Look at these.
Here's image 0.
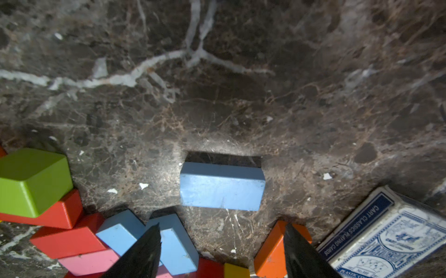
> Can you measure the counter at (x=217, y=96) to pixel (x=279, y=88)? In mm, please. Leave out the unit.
39
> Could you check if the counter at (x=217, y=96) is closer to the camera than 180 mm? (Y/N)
Y
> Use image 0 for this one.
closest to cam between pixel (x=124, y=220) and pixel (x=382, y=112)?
pixel (x=382, y=112)
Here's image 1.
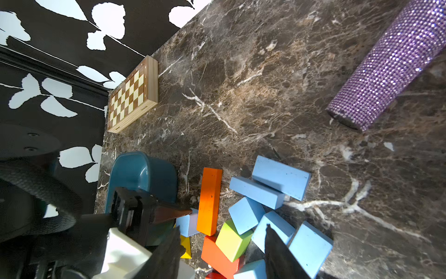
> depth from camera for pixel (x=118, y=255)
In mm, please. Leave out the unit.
140
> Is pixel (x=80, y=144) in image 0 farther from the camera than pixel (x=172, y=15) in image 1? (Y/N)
N
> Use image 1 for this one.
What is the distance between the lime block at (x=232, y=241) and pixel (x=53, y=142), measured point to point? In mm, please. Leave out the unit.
197
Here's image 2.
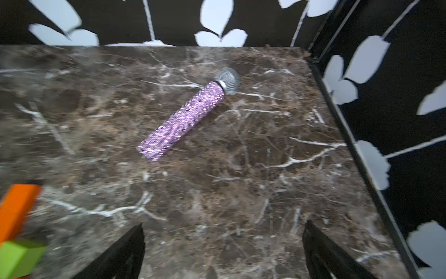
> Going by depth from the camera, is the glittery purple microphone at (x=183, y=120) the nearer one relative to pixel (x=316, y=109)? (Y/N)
Y
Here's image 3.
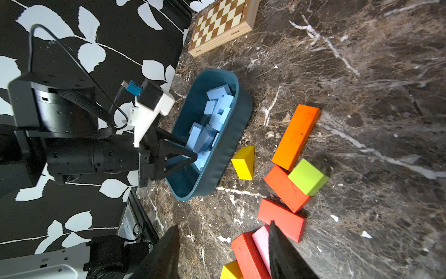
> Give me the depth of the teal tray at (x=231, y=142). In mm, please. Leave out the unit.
291
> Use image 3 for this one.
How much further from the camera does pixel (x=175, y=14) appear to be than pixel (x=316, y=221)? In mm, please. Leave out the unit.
438
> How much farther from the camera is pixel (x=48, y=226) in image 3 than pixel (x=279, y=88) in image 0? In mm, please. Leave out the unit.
425
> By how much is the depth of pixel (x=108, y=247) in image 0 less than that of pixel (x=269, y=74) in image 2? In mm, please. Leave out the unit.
248
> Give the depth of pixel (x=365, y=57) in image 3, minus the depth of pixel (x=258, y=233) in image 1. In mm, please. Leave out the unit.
30
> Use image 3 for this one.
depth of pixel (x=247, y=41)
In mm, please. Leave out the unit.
366
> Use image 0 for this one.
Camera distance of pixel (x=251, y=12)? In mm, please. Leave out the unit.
83
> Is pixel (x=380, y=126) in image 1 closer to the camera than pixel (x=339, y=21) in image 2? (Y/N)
Y
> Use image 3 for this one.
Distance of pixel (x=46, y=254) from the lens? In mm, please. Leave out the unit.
306
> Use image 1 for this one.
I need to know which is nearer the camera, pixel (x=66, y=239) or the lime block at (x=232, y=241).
pixel (x=66, y=239)
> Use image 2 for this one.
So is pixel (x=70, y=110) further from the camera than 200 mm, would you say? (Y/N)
Y
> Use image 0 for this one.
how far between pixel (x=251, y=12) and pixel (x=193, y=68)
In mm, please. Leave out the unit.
42
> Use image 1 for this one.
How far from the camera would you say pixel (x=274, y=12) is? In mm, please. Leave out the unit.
232
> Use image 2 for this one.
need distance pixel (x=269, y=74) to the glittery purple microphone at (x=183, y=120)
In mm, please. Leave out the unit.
256
